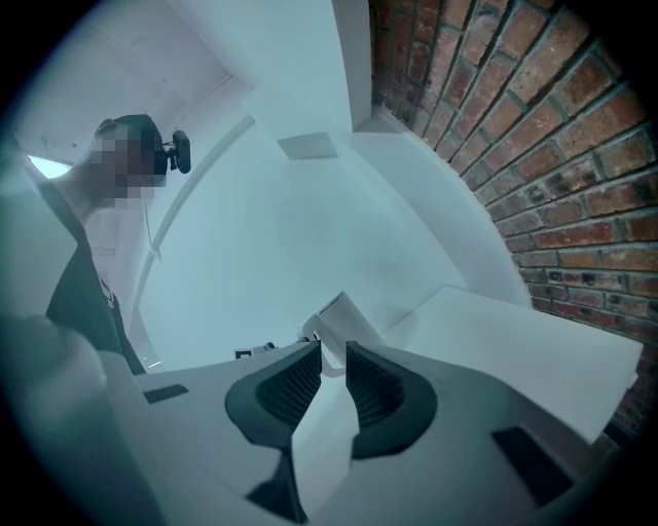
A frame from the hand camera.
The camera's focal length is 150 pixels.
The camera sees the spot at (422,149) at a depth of 15 inches.
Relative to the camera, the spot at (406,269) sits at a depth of 22 inches.
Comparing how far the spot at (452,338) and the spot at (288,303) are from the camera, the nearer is the spot at (452,338).
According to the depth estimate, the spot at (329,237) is 24 inches from the camera.
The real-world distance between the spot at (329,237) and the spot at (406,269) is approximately 13 inches.
